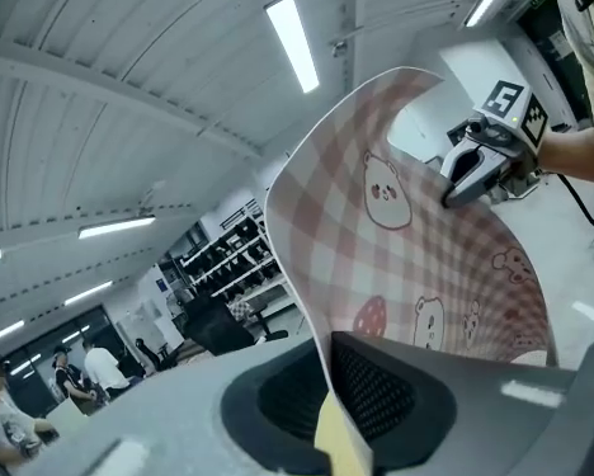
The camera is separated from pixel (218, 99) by 183.9 centimeters.
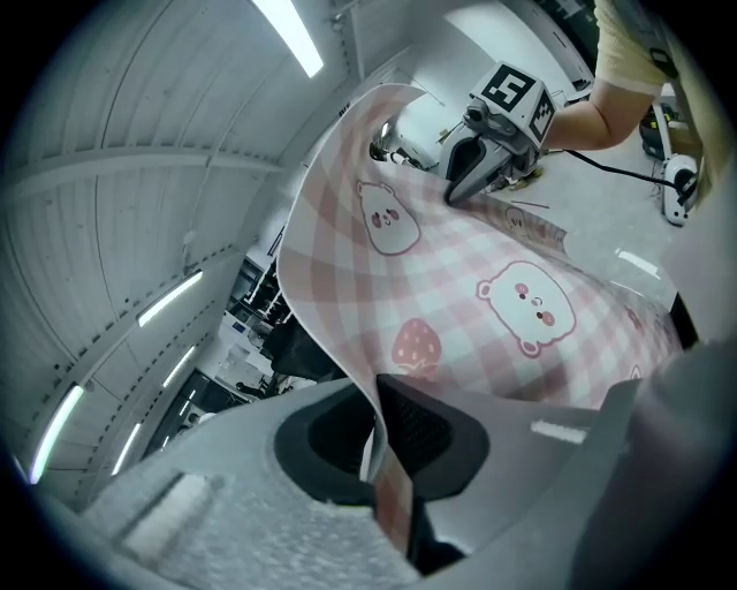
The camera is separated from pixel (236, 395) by 396.3 centimeters.
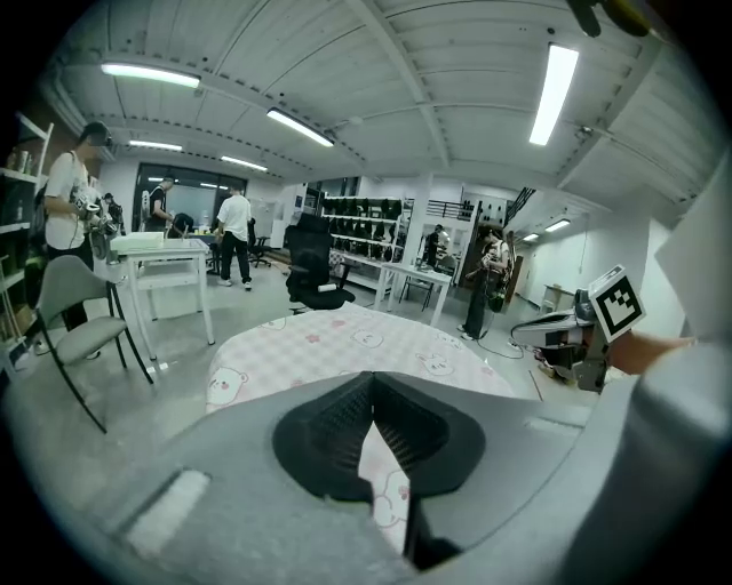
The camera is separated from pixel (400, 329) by 52.2 centimeters.
